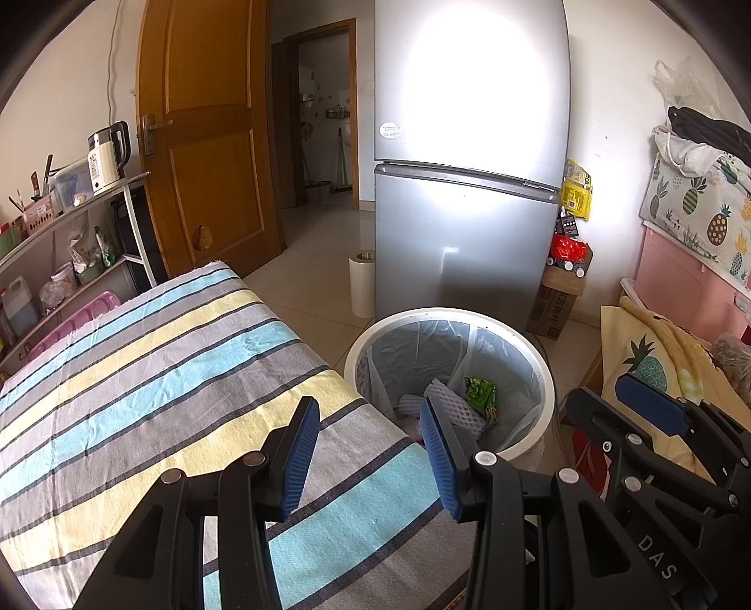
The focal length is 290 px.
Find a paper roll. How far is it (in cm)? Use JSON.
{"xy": [364, 261], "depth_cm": 104.5}
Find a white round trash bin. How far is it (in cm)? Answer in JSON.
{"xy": [413, 348], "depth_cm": 42.2}
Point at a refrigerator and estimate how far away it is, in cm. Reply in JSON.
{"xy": [447, 147], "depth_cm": 56.9}
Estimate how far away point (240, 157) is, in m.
1.19
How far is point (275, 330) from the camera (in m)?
0.30
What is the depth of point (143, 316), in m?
0.34
